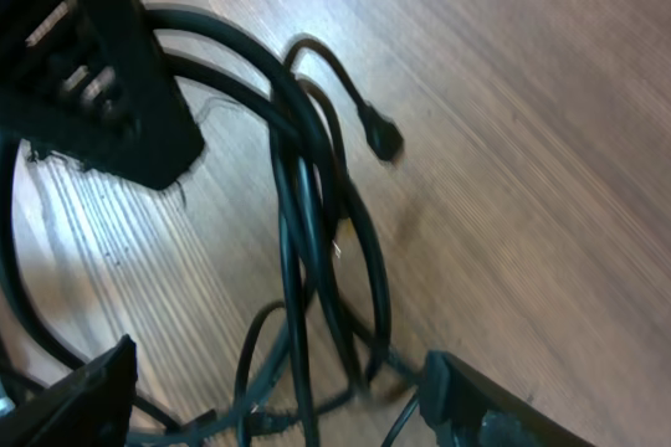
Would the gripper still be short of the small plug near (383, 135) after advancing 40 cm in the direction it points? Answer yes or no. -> no
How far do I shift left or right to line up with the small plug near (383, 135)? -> right by 7.9 cm
